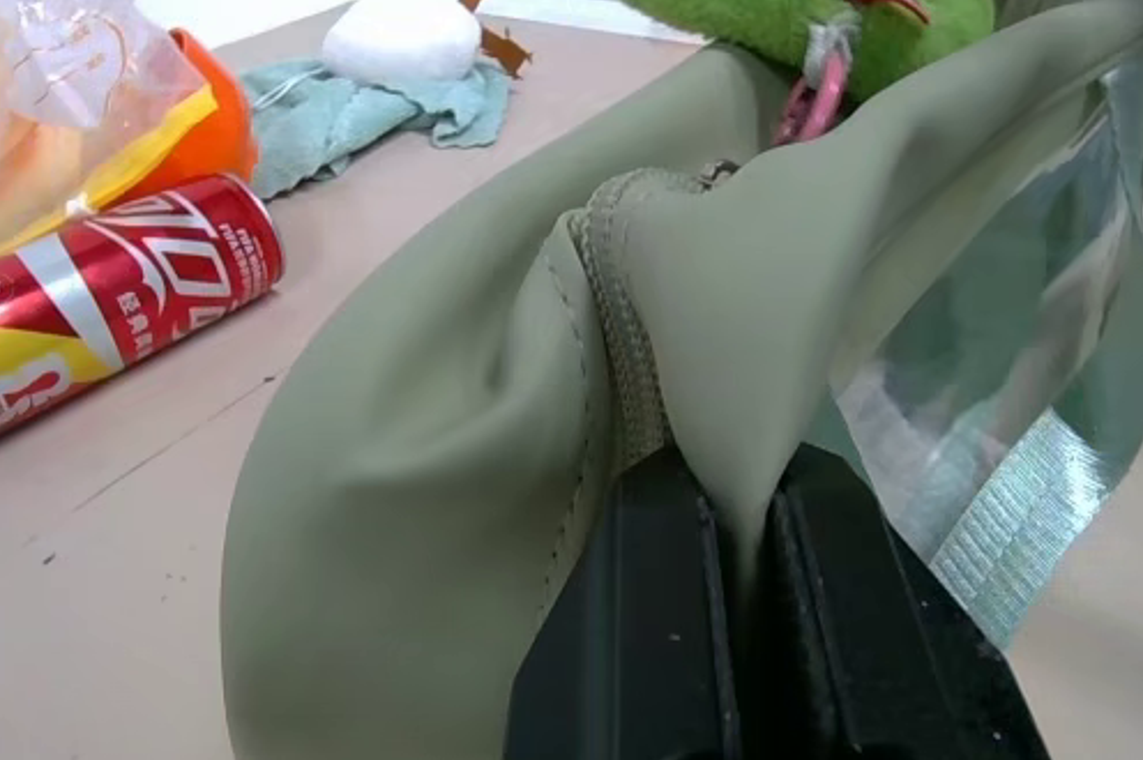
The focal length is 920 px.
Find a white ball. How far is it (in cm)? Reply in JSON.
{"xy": [392, 40], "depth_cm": 53.1}
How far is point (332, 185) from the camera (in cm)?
48.2
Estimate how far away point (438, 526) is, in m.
0.092
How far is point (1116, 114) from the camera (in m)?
0.171
